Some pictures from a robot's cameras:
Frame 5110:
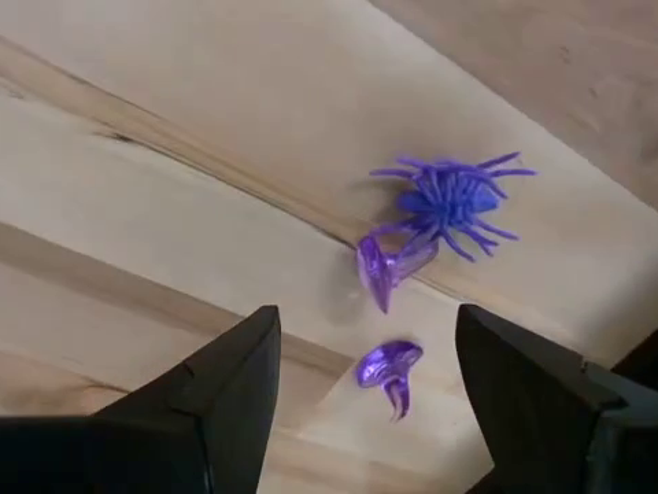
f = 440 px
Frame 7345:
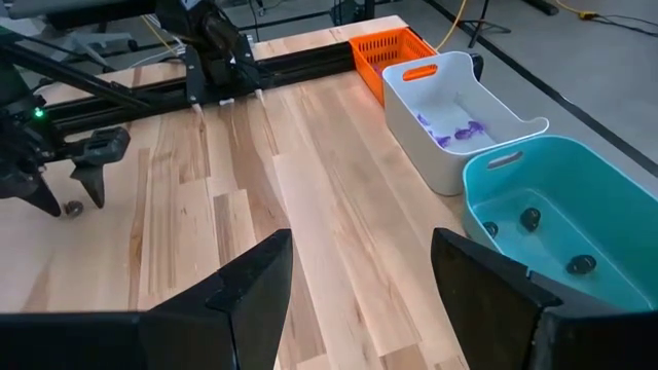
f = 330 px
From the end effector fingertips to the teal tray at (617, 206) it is 13.7 inches.
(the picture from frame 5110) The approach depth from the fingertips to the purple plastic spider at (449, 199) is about 0.6 inches.
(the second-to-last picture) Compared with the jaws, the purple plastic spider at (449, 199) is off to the right.
